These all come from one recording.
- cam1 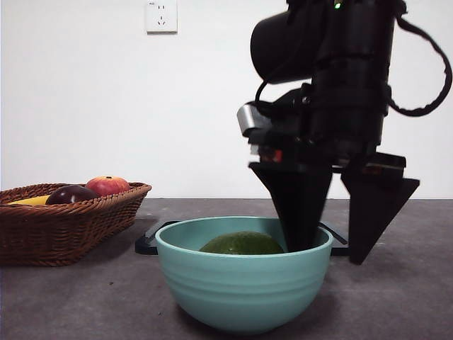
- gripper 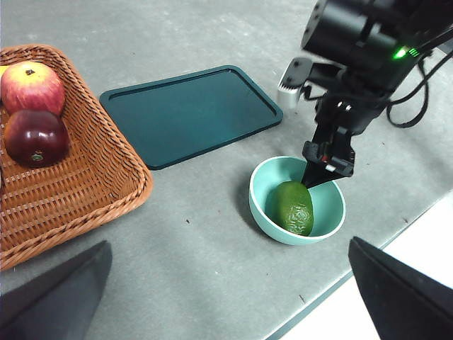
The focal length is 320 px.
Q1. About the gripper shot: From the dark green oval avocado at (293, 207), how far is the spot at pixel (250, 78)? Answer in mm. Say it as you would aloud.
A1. three hundred nineteen millimetres

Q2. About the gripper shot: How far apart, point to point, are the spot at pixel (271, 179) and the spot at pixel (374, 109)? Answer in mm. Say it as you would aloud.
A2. one hundred fifty-one millimetres

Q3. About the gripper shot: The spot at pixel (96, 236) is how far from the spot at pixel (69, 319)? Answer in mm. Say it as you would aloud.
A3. two hundred eighty millimetres

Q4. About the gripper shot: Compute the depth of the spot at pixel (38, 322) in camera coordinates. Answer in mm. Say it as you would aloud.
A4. eighty-three millimetres

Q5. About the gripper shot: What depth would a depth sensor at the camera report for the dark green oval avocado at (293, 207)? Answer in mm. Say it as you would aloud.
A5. three hundred eighty-six millimetres

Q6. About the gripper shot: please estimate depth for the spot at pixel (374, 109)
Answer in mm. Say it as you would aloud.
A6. three hundred fifty-one millimetres

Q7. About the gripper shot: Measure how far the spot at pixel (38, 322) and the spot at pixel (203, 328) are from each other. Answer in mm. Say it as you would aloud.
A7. two hundred sixty-eight millimetres

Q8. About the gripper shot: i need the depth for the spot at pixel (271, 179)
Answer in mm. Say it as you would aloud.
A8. four hundred thirty-two millimetres

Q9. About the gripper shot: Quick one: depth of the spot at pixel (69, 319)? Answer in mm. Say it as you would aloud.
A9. ninety-six millimetres

